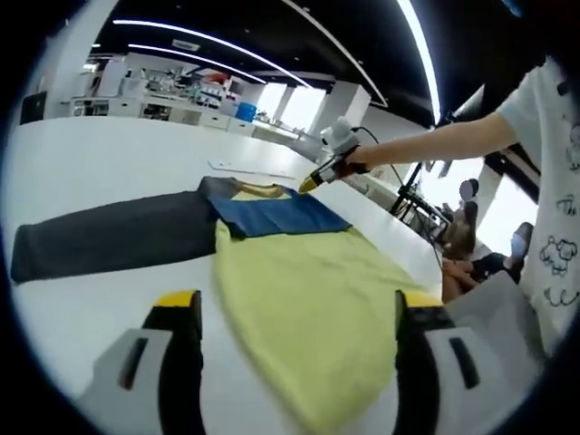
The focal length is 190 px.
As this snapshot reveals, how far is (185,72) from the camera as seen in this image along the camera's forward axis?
3885 mm

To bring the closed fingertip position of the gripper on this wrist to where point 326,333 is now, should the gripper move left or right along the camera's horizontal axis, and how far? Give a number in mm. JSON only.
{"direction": "right", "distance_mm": 34}

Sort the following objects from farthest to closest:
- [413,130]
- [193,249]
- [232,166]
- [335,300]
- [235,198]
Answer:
1. [413,130]
2. [232,166]
3. [235,198]
4. [335,300]
5. [193,249]

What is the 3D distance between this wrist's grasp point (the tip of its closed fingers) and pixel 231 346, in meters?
0.082

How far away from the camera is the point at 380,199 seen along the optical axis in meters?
2.477

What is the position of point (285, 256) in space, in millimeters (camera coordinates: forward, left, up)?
(264, 17, -61)

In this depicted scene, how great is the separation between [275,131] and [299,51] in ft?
7.995

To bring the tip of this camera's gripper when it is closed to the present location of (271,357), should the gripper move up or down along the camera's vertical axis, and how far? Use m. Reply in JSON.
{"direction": "down", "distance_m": 0.075}

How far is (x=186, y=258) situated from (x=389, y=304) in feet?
0.970

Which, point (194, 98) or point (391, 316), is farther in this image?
point (194, 98)

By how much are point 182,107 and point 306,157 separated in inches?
77.89

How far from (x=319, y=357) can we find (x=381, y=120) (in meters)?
5.749

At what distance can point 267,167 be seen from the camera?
2.103 ft

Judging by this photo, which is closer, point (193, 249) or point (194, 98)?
point (193, 249)

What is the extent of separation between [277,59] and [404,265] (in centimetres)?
568.9

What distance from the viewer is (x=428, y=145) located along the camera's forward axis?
1.058 ft

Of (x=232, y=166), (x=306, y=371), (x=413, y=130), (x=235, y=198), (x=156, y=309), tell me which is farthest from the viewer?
(x=413, y=130)

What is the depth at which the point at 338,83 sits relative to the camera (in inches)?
157.99

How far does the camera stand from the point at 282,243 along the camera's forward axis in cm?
28.8

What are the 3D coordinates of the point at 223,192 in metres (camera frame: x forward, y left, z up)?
(0.339, 0.138, 0.038)

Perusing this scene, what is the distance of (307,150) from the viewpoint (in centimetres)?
295.4

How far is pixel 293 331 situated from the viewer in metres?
0.163

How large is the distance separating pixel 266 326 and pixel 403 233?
0.671 m

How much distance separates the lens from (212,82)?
4482 millimetres

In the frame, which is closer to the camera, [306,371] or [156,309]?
[156,309]

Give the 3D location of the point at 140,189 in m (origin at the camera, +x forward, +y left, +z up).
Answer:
(0.237, 0.259, 0.038)

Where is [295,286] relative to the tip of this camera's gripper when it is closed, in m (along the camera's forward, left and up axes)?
(0.096, -0.001, -0.039)
